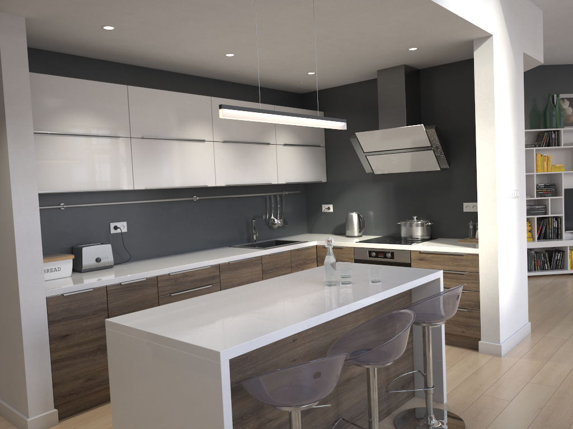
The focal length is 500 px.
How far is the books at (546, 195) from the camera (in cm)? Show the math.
Edge pixels: (536, 195), (556, 195)
Actual size ≈ 29.0 cm
Size in pixels = 556 - 536 = 20 px
Distance = focal length × actual size / size in pixels = 500 × 29.0 / 20 = 725.0 cm
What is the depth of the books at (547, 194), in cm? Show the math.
Edge pixels: (535, 195), (556, 194)
Actual size ≈ 29.8 cm
Size in pixels = √((556 - 535)² + (195 - 194)²) = 21 px
Distance = focal length × actual size / size in pixels = 500 × 29.8 / 21 = 709.5 cm
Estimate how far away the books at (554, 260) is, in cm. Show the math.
Edge pixels: (555, 250), (553, 269)
Actual size ≈ 26.8 cm
Size in pixels = √((555 - 553)² + (269 - 250)²) = 19 px
Distance = focal length × actual size / size in pixels = 500 × 26.8 / 19 = 705.3 cm
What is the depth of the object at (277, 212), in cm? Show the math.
Edge pixels: (273, 194), (275, 228)
Actual size ≈ 37.5 cm
Size in pixels = √((275 - 273)² + (228 - 194)²) = 34 px
Distance = focal length × actual size / size in pixels = 500 × 37.5 / 34 = 551.5 cm
